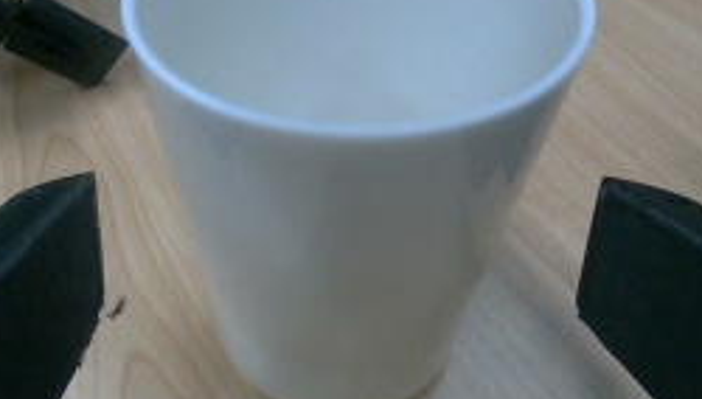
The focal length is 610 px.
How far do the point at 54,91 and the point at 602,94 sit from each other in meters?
0.214

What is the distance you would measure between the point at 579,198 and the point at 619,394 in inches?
2.61

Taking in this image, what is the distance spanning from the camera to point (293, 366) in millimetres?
137

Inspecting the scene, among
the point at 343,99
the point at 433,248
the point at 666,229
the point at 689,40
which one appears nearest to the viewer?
the point at 666,229

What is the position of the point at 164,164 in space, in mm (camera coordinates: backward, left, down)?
(-209, 66, -12)

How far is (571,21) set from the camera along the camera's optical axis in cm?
10.7

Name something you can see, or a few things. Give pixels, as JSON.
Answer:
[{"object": "white cup", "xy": [358, 127]}]

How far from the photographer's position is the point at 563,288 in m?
0.184

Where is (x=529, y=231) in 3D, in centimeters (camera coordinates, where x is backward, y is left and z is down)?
(-19.7, -5.4, 1.0)

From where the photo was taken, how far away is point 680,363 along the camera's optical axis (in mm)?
83

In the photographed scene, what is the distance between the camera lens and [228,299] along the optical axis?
5.09 inches

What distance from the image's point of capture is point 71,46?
21.3 cm

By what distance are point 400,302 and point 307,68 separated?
0.061 metres

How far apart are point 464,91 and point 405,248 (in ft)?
0.163

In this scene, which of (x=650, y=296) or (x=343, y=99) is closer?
(x=650, y=296)

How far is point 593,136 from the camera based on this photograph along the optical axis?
22.7 cm

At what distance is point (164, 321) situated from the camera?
17.0 centimetres

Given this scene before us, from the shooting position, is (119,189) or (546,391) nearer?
(546,391)
